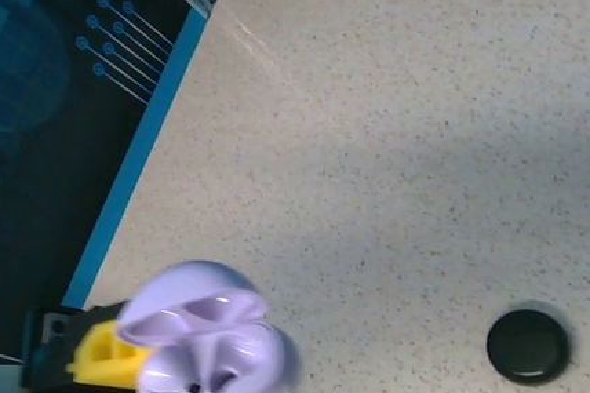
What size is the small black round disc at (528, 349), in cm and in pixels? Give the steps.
Actual size ≈ 4.6 cm
Edges: (528, 310), (528, 384)
Size in pixels = 384 - 310 = 74 px
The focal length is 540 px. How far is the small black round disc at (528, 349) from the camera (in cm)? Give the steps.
Depth = focal length · actual size / size in pixels = 540 · 4.6 / 74 = 33.6 cm
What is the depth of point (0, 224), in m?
0.723
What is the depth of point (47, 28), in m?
0.742
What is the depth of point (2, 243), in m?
0.727
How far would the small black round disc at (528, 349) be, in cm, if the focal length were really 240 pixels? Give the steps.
Depth = focal length · actual size / size in pixels = 240 · 4.6 / 74 = 14.9 cm
